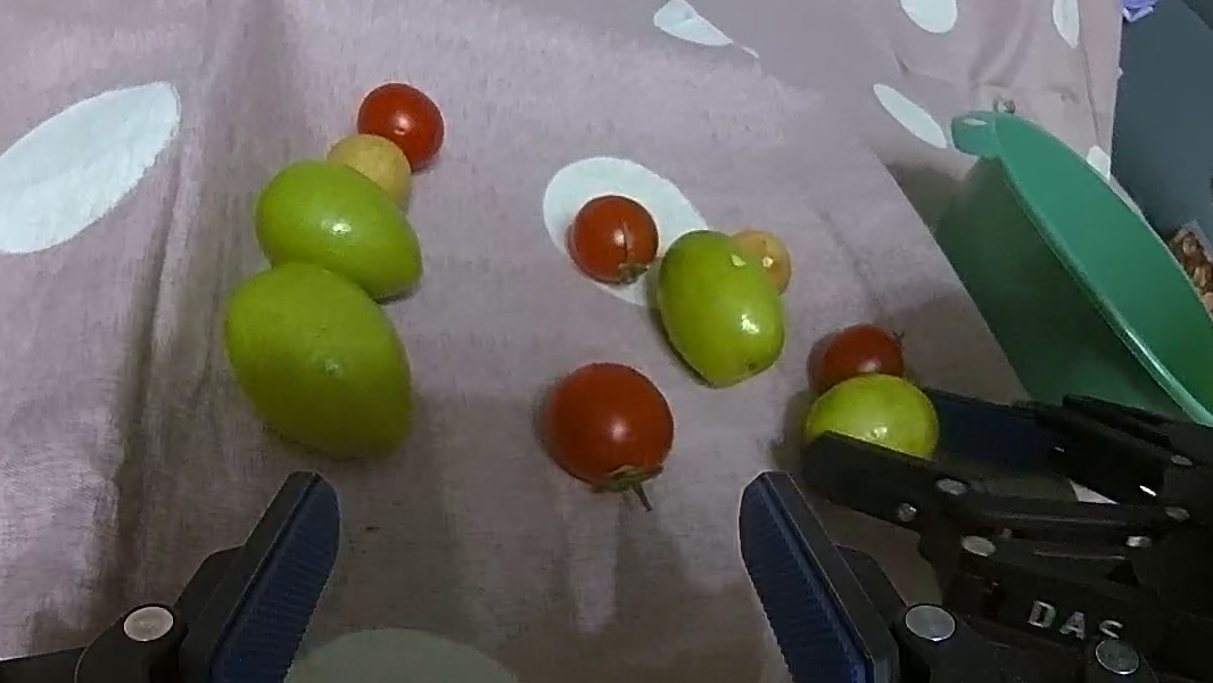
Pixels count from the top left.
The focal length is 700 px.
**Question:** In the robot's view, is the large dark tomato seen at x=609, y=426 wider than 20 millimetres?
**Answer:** Yes

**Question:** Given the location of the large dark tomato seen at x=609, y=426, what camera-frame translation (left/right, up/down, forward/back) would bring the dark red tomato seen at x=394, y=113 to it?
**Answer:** Right by 63 millimetres, down by 88 millimetres and back by 51 millimetres

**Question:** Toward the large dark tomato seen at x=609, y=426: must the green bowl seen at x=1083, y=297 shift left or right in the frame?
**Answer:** Left

